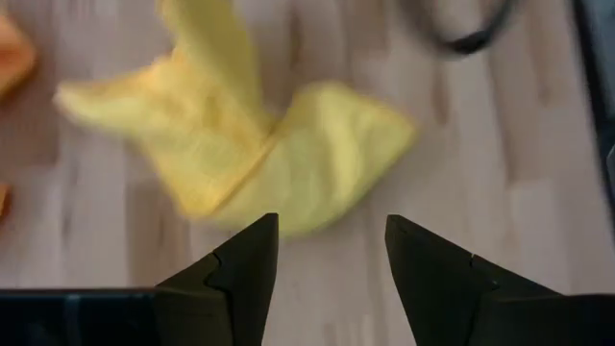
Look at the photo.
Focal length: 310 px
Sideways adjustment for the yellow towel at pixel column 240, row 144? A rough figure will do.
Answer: left by 6 cm
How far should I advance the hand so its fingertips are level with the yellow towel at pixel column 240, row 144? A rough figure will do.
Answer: approximately 10 cm
